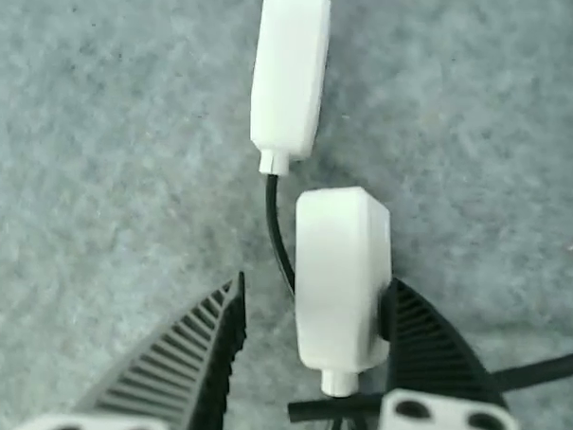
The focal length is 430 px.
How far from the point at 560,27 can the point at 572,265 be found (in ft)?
0.257

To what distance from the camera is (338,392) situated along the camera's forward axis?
0.133 meters

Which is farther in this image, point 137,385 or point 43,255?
point 43,255

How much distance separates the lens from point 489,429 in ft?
0.241

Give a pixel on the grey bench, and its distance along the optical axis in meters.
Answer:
[100, 132], 0.175 meters

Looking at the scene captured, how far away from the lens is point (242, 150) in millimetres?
164

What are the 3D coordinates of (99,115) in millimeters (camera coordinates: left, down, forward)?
(76, -41, 175)

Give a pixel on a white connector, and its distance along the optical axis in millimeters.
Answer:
(341,284), 128 millimeters

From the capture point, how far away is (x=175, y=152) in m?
0.169

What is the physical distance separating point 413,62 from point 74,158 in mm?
138

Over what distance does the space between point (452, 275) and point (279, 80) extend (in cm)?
8.7

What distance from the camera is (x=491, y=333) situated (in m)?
0.146

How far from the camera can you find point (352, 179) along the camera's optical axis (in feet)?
0.509

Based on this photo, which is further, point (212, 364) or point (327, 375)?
point (327, 375)

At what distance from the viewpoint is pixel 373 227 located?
0.132m

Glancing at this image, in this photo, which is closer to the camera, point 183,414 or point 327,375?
point 183,414

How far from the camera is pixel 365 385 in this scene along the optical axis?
0.149 m

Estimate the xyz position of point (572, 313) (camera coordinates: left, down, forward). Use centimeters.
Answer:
(-9.2, 3.1, 14.0)

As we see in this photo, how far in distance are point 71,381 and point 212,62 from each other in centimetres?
13.9
